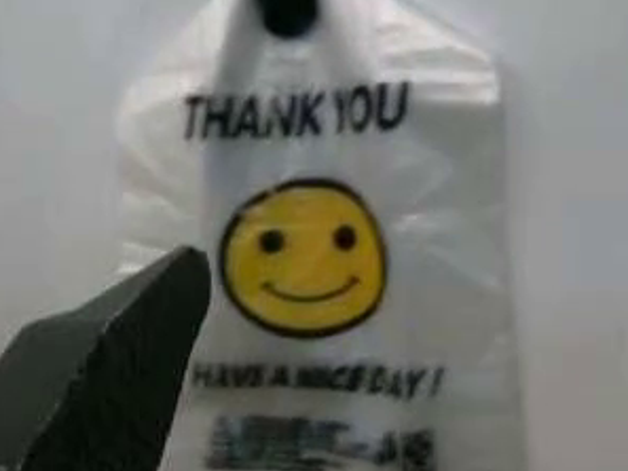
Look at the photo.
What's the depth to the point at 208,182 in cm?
Around 53 centimetres.
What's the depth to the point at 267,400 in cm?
Around 54 centimetres.
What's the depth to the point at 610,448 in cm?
Around 47 centimetres.
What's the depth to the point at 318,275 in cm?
Around 51 centimetres.
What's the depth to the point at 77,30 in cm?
Around 58 centimetres.
